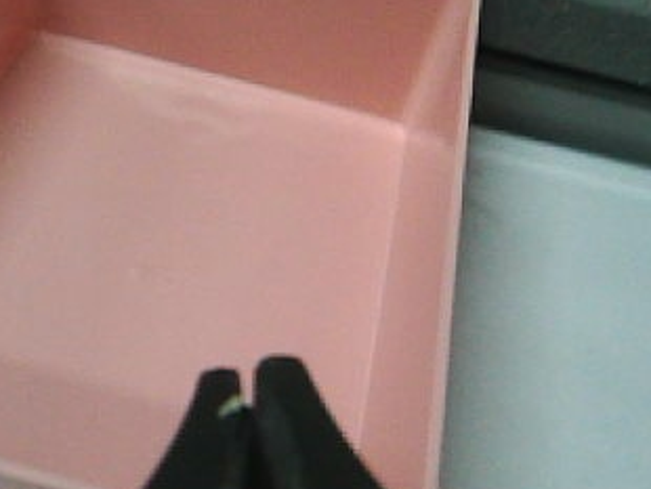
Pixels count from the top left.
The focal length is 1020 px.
<question>Which is further into the scene, point (179, 309) or point (479, 105)?
1. point (179, 309)
2. point (479, 105)</question>
<answer>2. point (479, 105)</answer>
<question>How far back from the lens is point (563, 103)?
1. 28.3 cm
2. 14.5 cm
3. 107.9 cm
4. 55.3 cm</question>
<answer>4. 55.3 cm</answer>
<question>Distance of point (404, 175) from the lens?
1. 13.9 cm
2. 51.4 cm
3. 26.7 cm</question>
<answer>2. 51.4 cm</answer>
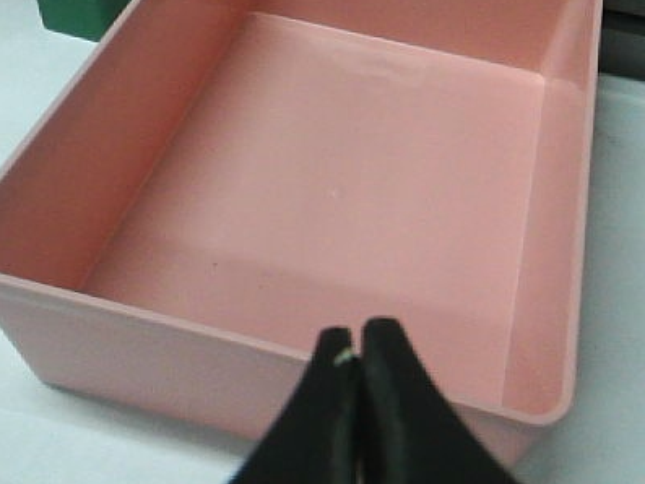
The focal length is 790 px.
<question>Which is further into the scene, point (545, 278) or point (345, 104)?
1. point (345, 104)
2. point (545, 278)</question>
<answer>1. point (345, 104)</answer>
<question>How far back from the lens is point (580, 361)?
1. 8.1 cm
2. 39.6 cm
3. 13.7 cm
4. 23.3 cm</question>
<answer>2. 39.6 cm</answer>
<question>Distance of point (575, 458) from the lens?
1. 10.3 cm
2. 68.8 cm
3. 19.4 cm
4. 36.6 cm</question>
<answer>4. 36.6 cm</answer>
